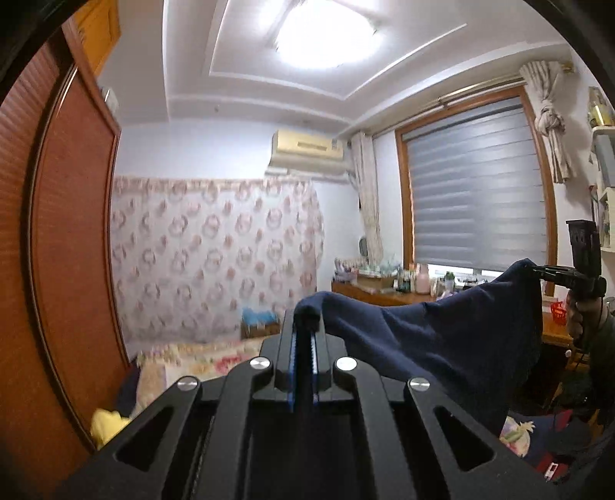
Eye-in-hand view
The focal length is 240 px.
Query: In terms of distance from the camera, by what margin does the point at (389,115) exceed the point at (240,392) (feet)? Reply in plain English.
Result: The offset in depth of the point at (389,115) relative to the point at (240,392) is 6.1 ft.
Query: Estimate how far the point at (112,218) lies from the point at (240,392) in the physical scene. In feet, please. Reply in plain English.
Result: A string stretched from the point at (240,392) to the point at (112,218) would measure 7.5 ft.
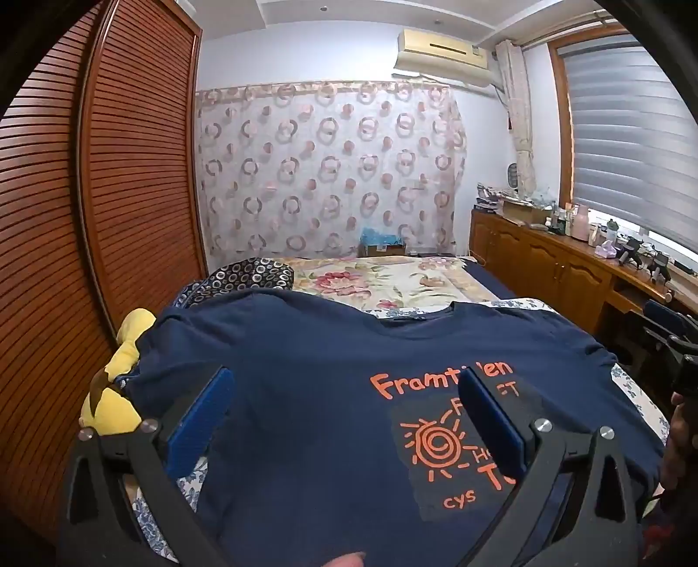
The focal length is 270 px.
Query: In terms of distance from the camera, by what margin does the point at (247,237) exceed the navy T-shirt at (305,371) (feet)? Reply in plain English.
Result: The offset in depth of the point at (247,237) relative to the navy T-shirt at (305,371) is 5.8 ft.
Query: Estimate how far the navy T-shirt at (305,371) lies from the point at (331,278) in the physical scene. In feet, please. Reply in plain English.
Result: A string stretched from the point at (331,278) to the navy T-shirt at (305,371) would measure 3.4 ft.
